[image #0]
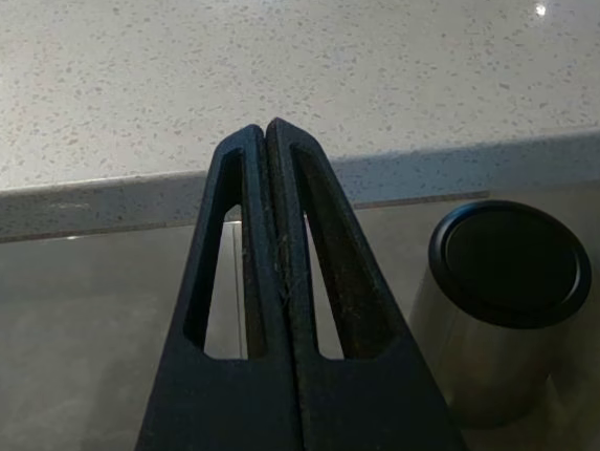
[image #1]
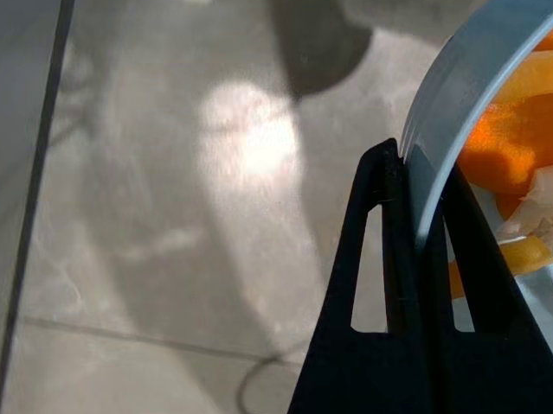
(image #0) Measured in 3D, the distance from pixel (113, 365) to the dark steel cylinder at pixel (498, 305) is 64 centimeters.
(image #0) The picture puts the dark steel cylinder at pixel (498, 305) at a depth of 90 centimeters.
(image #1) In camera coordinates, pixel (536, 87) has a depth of 11 centimeters.
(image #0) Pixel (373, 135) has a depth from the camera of 35 centimeters.
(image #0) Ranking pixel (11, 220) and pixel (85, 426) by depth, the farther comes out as pixel (85, 426).
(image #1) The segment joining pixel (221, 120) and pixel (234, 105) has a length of 2 centimeters.
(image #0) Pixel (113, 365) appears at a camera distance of 115 centimeters.
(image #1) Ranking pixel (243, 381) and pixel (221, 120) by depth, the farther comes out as pixel (243, 381).
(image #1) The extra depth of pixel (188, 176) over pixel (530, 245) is 41 centimeters.
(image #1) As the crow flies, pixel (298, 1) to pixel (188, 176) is 19 centimeters.
